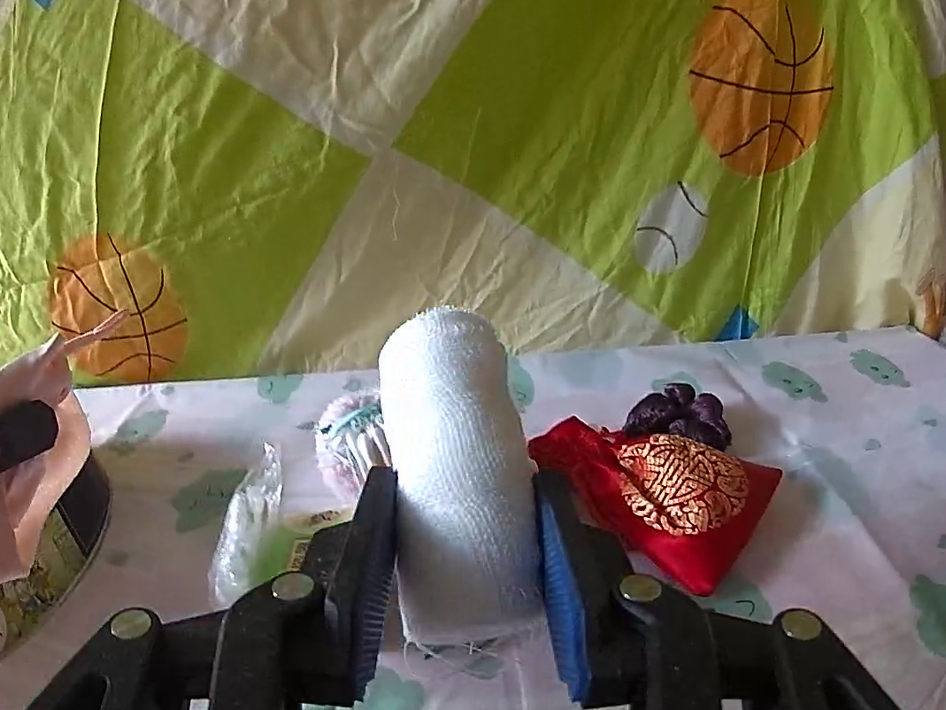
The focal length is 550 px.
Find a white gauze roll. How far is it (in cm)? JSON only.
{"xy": [466, 538], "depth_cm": 10.3}
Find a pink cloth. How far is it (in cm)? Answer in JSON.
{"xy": [10, 518], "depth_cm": 13.7}
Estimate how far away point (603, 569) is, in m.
0.084
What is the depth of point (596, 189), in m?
0.386
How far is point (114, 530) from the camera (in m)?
0.264
